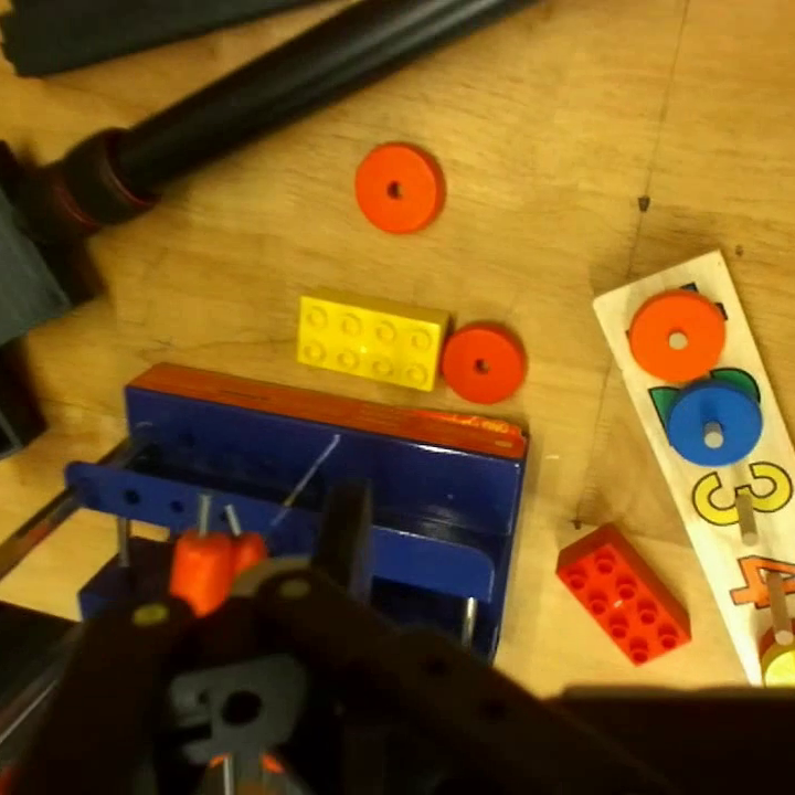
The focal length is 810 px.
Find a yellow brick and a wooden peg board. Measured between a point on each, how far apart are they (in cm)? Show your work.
Yellow brick: at (373, 338), depth: about 35.5 cm
Wooden peg board: at (737, 564), depth: about 36.7 cm
Gap in the image plane: about 19.3 cm
Depth gap = 36.7 - 35.5 = 1.2 cm
Distance = sqrt(gap in the image plane^2 + depth gap^2) = sqrt(19.3^2 + 1.2^2) = 19.3 cm
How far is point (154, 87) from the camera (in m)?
0.36
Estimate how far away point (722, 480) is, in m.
0.35
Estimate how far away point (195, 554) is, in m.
0.31
